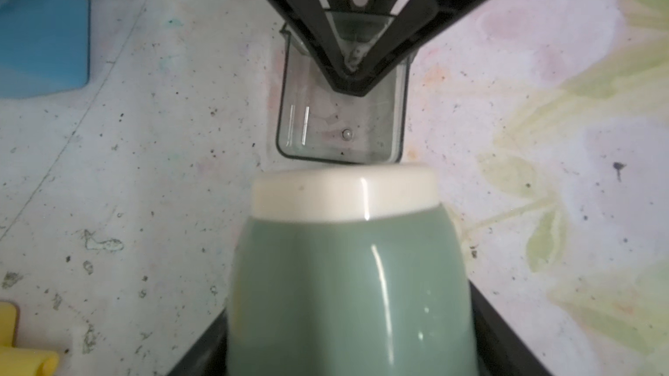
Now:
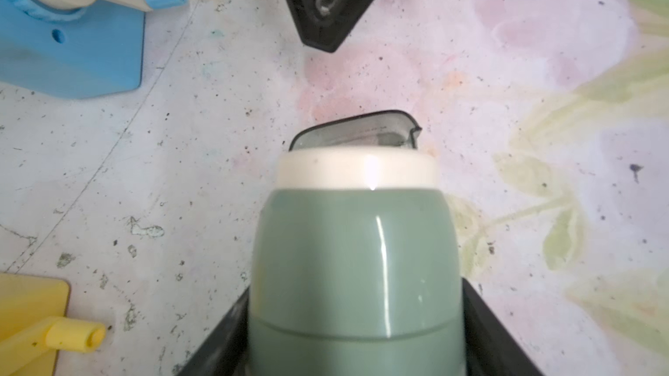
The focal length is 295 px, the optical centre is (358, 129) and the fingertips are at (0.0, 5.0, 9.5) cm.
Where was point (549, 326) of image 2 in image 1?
[531, 329]
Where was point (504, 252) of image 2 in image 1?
[486, 256]
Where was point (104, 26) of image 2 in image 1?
[35, 16]
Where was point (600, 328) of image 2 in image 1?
[580, 328]
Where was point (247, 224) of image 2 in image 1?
[215, 234]
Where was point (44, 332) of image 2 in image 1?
out of view
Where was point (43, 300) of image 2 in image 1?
out of view
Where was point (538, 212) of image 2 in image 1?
[521, 214]
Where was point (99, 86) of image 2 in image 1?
[37, 85]
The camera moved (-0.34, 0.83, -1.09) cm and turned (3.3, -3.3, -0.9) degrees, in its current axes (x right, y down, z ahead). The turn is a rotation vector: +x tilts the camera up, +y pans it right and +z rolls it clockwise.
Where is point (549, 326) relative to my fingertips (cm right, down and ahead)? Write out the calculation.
Same point in image 1: (531, 329)
Lens distortion: small
Without the rotation = (531, 329) rotated by (-3.3, 3.3, 0.9) degrees = (559, 366)
Parallax in y = 366 - 326 = 40 px
Pixels from centre = 366 - 129 = 237 px
Depth = (focal length * move down - pixels from centre * move ahead) / parallax = (295 * 0.83 - 237 * (-1.09)) / 40 = (244.85 - (-258.33)) / 40 = 503.18 / 40 = 12.6 cm
Right of the camera ~ 8.2 cm
Down from the camera ~ 7.9 cm
Offset = (right, down, depth) - fingertips = (8.2, 7.9, 12.6) - (0.0, 5.0, 9.5) = (8.2, 2.9, 3.1) cm
Between the fingers? no
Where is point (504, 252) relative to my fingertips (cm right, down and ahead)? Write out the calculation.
Same point in image 1: (486, 256)
Lens distortion: small
Without the rotation = (486, 256) rotated by (-3.3, 3.3, 0.9) degrees = (508, 283)
Parallax in y = 283 - 252 = 31 px
Pixels from centre = 283 - 129 = 154 px
Depth = (focal length * move down - pixels from centre * move ahead) / parallax = (295 * 0.83 - 154 * (-1.09)) / 31 = (244.85 - (-167.86)) / 31 = 412.71 / 31 = 13.3 cm
Right of the camera ~ 6.6 cm
Down from the camera ~ 5.2 cm
Offset = (right, down, depth) - fingertips = (6.6, 5.2, 13.3) - (0.0, 5.0, 9.5) = (6.6, 0.2, 3.8) cm
Between the fingers? no
